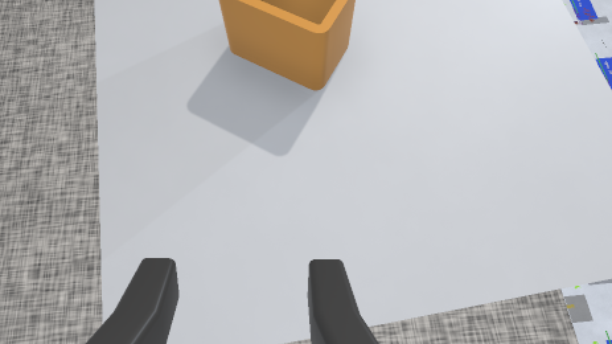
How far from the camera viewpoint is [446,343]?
0.339 m

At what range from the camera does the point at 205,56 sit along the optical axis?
16.65 inches

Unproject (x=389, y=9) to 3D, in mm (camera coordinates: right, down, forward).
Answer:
(79, -155, 443)

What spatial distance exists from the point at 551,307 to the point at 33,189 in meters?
0.410

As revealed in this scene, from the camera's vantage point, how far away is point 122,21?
0.436 metres

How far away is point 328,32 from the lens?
34.0 centimetres

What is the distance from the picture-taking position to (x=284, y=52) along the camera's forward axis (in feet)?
1.241

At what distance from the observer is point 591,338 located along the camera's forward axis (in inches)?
45.31

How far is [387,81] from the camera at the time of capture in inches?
16.33

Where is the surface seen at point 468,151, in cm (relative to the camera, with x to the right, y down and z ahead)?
(13.3, -1.7, 39.1)

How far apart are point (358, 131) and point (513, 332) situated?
7.32 inches

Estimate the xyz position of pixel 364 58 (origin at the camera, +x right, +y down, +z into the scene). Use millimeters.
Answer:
(53, -103, 423)

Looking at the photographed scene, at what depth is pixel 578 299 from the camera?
118.1 centimetres

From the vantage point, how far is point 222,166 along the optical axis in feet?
1.260
